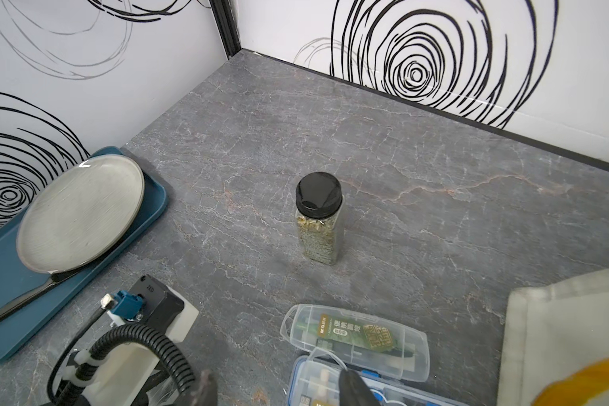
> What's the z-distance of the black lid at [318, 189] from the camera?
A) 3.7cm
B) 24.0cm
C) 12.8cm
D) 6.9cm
B
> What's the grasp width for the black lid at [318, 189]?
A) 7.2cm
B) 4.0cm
B
